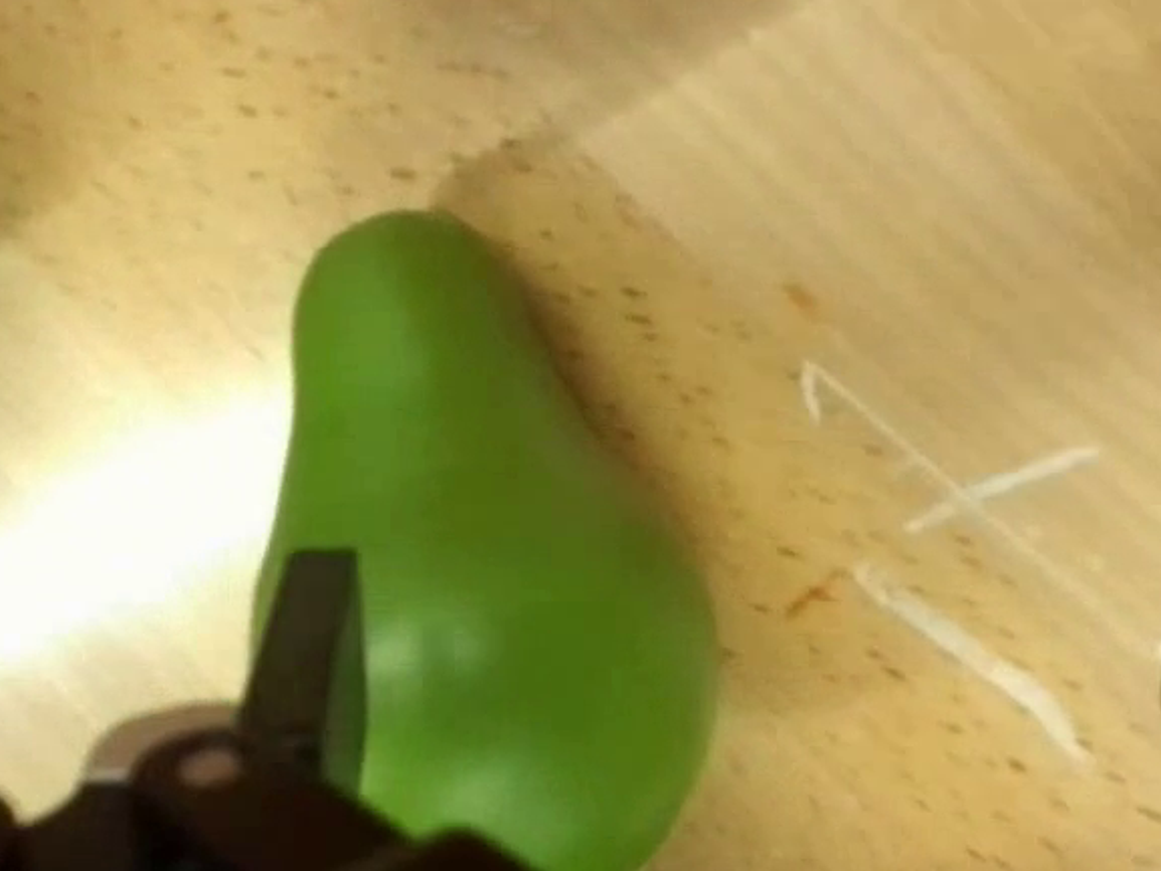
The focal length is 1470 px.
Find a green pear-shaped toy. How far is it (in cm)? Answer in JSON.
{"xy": [538, 610], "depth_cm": 18.9}
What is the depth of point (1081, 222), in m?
0.182
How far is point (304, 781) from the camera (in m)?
0.112
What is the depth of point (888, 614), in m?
0.213
